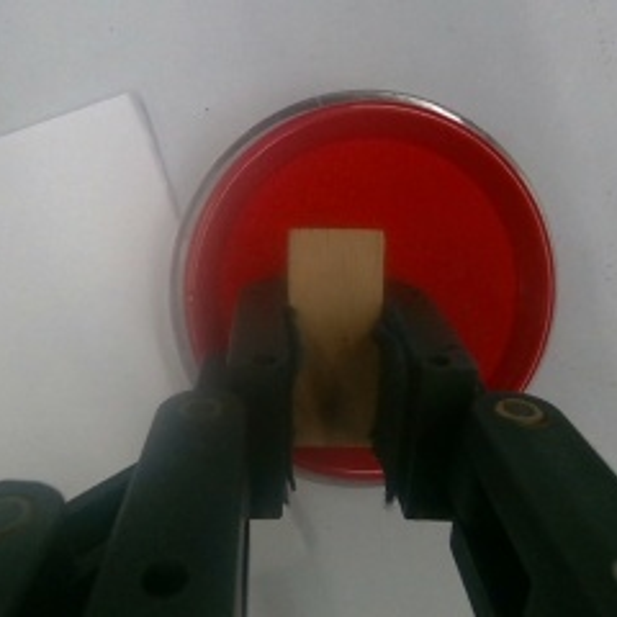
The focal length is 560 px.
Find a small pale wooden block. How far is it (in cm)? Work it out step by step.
Position in the image: (332, 255)
Edge pixels: (335, 230), (335, 443)
Apparent size = 443 − 230 = 213 px
Real size ≈ 3.5 cm
Distance = focal length × real size / apparent size = 560 × 3.5 / 213 = 9.2 cm
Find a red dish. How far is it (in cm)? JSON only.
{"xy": [368, 160], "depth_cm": 11.1}
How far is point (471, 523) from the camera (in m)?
0.07
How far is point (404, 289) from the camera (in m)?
0.11
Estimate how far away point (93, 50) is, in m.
0.12
